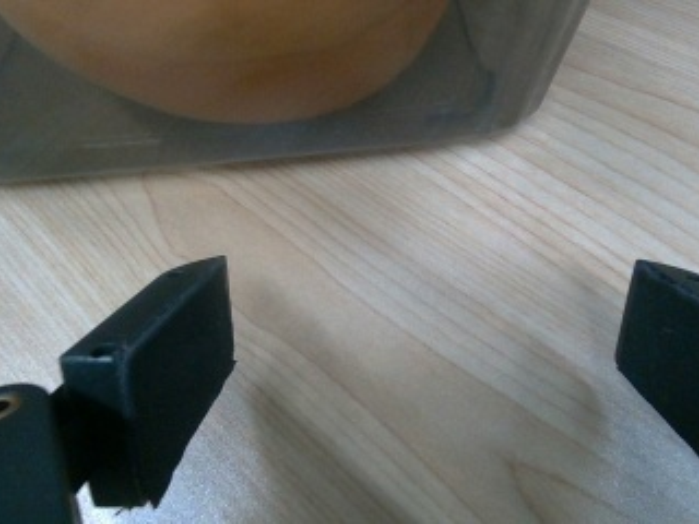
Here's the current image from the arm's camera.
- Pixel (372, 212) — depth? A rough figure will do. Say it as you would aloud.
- Thirteen centimetres.
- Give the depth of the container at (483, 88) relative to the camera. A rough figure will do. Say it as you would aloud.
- Thirteen centimetres.
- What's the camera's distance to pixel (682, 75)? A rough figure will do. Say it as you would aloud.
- Fifteen centimetres.
